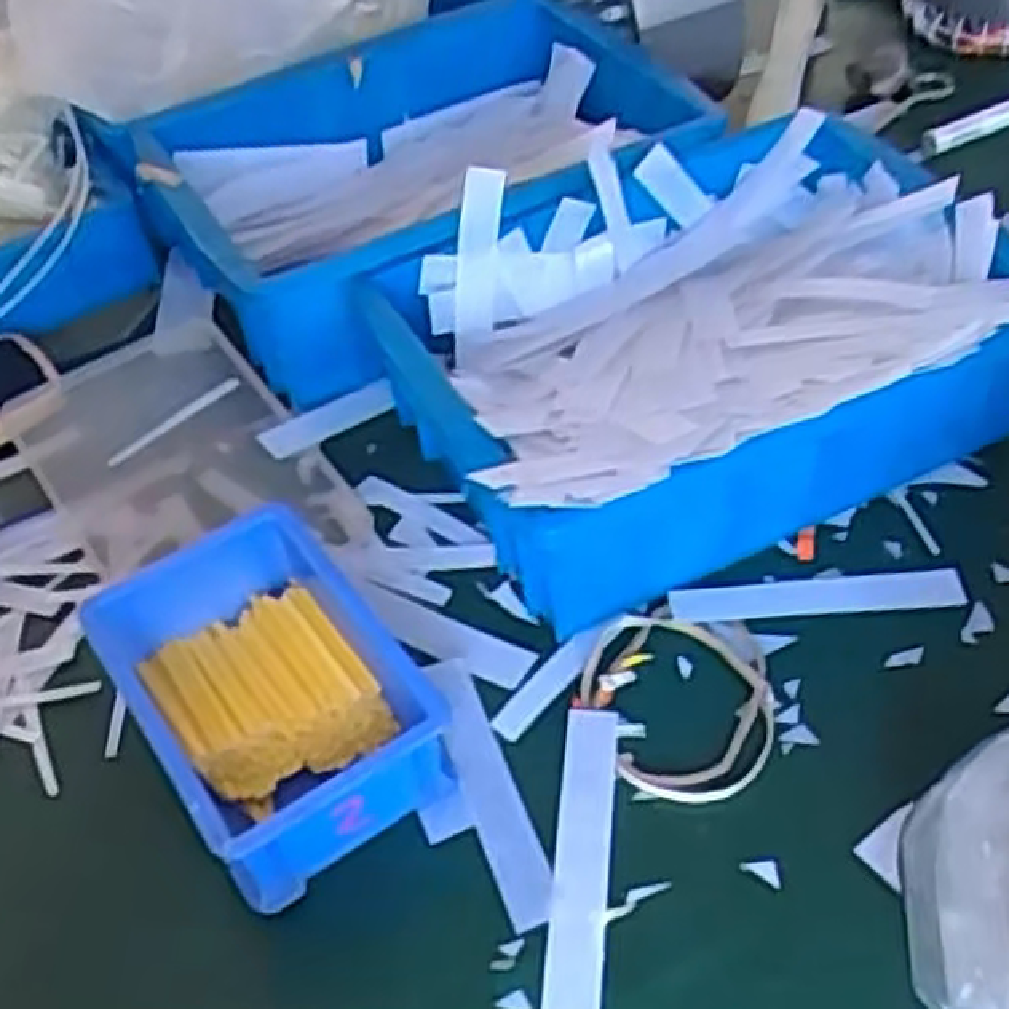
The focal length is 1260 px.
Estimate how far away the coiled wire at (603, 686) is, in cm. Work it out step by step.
Edge pixels: (573, 704), (775, 704)
Actual size: about 8.2 cm
Size in the image = 775 - 573 = 202 px
Depth = focal length * actual size / size in the image = 1260 * 8.2 / 202 = 51.1 cm
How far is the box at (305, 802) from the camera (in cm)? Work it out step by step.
Edge pixels: (171, 554), (372, 839)
Actual size: about 14.0 cm
Size in the image = sqrt((372 - 171)^2 + (839 - 554)^2) = 349 px
Depth = focal length * actual size / size in the image = 1260 * 14.0 / 349 = 50.5 cm
